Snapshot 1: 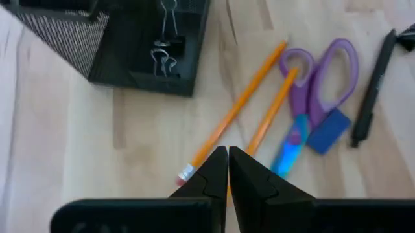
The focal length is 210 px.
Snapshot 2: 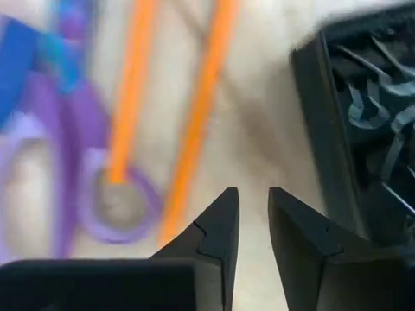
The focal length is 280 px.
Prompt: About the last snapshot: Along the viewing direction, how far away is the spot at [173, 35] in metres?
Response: 0.128 m.

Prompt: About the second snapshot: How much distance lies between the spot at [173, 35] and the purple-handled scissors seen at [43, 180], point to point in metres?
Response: 0.091 m.

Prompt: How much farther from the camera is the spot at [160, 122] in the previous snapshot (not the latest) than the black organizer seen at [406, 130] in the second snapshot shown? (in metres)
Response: 0.079 m.

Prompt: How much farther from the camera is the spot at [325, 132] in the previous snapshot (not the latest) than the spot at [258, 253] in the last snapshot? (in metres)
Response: 0.055 m.

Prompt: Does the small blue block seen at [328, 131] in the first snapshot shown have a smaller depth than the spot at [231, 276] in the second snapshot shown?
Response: Nope.

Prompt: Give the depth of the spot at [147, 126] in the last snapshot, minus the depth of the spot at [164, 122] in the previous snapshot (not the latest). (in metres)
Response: -0.069 m.

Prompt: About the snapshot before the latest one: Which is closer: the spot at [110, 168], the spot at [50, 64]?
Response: The spot at [110, 168].

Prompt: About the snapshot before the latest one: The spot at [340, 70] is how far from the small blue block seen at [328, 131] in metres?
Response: 0.072 m.

